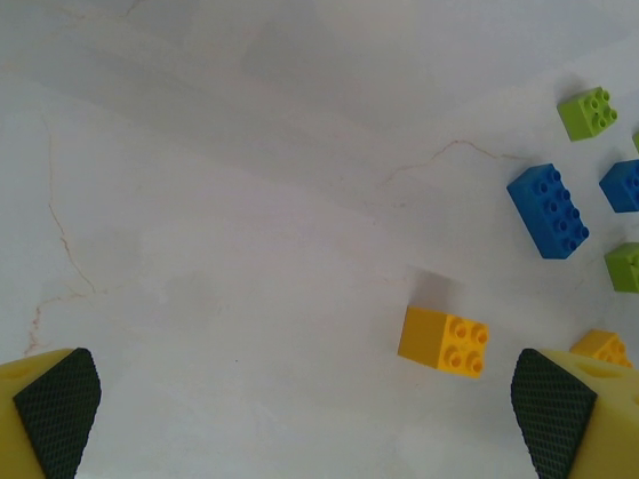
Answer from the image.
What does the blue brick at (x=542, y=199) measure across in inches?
1.4 inches.
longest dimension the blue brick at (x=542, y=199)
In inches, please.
2.7 inches.
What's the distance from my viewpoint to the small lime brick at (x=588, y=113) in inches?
13.4 inches.
